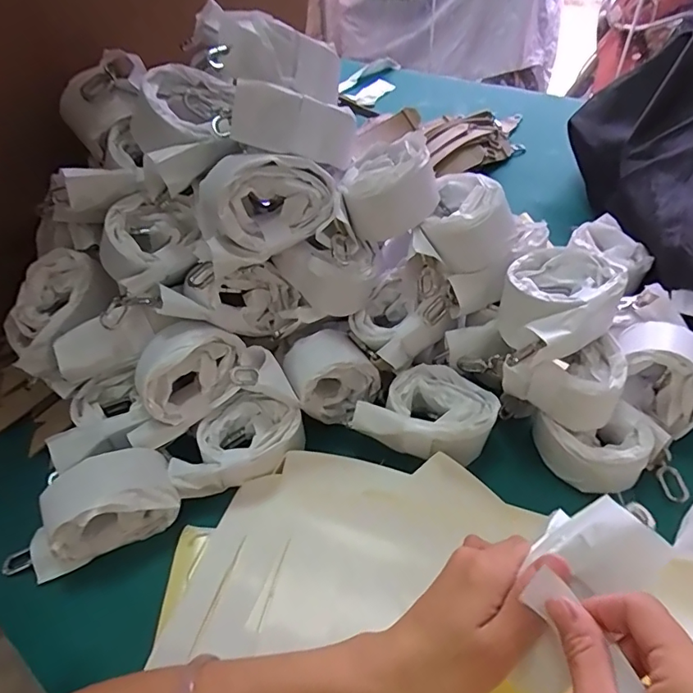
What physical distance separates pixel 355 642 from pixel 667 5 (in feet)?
8.99

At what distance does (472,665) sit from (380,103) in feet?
3.61

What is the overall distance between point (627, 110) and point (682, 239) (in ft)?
0.86

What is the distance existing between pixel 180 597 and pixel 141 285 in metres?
0.24

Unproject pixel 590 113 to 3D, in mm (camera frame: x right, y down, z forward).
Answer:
(345, -330, 694)

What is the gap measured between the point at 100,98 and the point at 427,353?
0.36m

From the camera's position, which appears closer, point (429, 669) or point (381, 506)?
point (429, 669)

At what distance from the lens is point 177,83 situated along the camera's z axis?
411 mm

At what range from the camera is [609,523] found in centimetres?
25.1

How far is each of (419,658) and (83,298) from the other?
0.38m

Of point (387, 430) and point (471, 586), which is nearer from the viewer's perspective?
point (471, 586)

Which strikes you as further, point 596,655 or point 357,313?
point 357,313

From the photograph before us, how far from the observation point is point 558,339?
1.166 ft

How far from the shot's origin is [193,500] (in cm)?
41.1

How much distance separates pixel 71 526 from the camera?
1.150 feet

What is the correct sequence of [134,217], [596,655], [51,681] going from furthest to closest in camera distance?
[134,217], [51,681], [596,655]

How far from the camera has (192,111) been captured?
0.42 meters

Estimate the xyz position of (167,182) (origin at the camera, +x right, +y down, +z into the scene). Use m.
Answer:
(-0.139, -0.127, 0.380)

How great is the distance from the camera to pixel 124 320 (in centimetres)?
40.5

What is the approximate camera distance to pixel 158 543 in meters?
0.40

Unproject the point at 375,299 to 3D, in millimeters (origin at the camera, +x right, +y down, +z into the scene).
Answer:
(26, -43, 450)

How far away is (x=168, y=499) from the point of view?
37.8 centimetres

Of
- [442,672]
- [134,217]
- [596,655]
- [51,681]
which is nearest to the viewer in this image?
[596,655]
